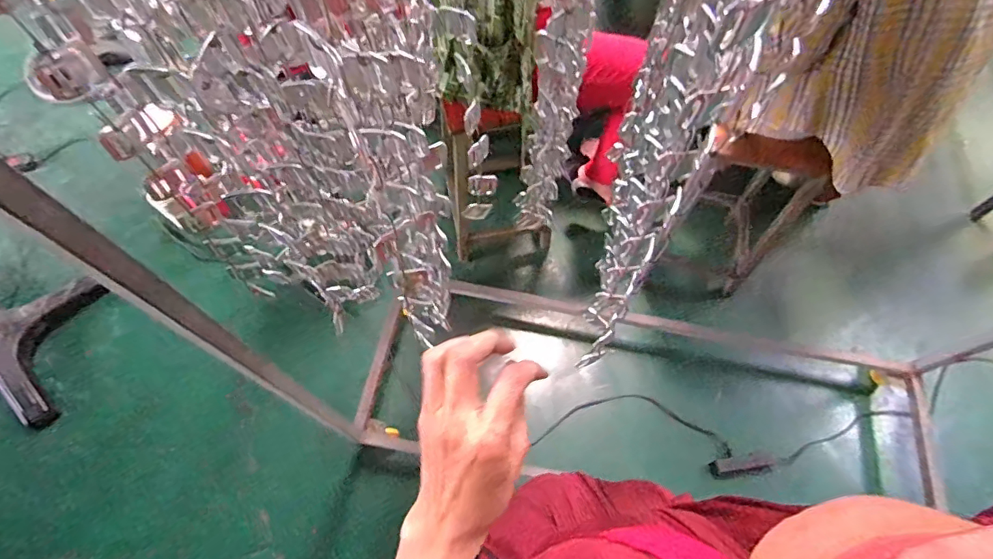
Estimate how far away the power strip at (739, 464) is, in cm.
139.9
